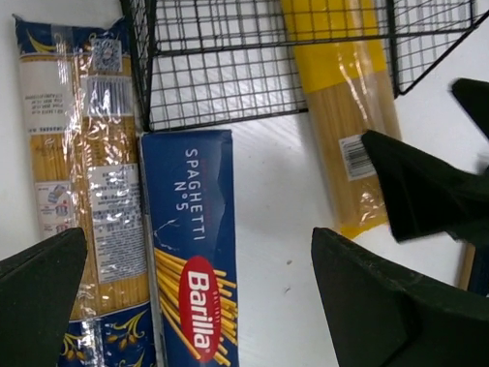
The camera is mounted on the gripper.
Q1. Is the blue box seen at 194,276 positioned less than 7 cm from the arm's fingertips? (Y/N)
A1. N.

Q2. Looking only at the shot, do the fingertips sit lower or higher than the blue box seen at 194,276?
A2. Higher.

